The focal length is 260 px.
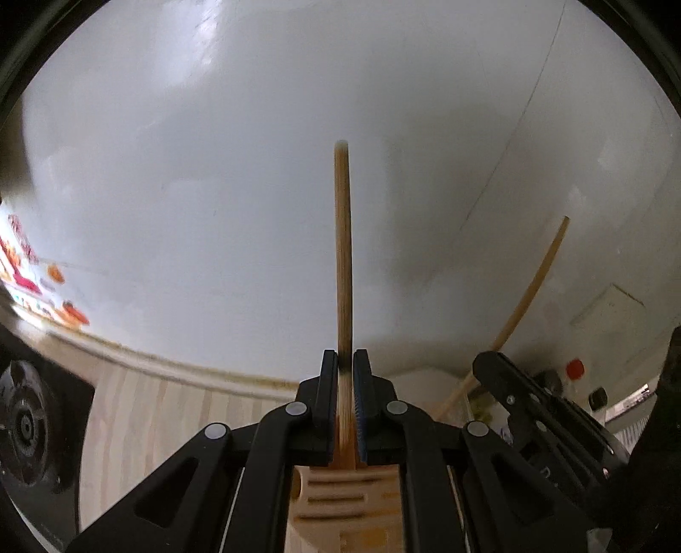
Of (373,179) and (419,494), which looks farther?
(373,179)

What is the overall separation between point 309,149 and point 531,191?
13.8cm

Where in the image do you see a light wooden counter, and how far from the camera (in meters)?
[141,409], 0.254 meters

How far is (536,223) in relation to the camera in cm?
14.7

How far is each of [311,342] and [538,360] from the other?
34.1 centimetres

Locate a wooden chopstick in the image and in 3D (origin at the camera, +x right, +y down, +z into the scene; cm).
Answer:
[343,263], at (-0.1, -1.1, 11.7)

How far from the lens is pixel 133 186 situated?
11.1 centimetres

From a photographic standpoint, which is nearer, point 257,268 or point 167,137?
point 167,137

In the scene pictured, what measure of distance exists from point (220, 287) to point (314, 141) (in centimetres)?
12.9

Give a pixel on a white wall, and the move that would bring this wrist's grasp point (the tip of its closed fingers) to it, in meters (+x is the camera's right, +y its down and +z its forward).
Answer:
[213, 170], offset (-0.070, -0.097, -0.015)

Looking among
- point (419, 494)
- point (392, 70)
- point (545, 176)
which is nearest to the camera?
point (419, 494)

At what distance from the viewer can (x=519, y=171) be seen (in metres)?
0.120

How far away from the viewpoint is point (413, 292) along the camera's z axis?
19.8cm

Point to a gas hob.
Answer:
(26, 421)

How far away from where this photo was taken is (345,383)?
0.113 m

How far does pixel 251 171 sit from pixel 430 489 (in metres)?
0.147

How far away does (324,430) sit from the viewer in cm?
7.0

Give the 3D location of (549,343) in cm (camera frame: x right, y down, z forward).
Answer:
(29.0, 8.0, 28.3)

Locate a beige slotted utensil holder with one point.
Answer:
[345, 502]

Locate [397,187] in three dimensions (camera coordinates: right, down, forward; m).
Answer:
(0.028, -0.054, 0.132)

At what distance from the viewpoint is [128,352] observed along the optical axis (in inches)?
10.52

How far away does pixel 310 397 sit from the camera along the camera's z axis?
3.45 inches
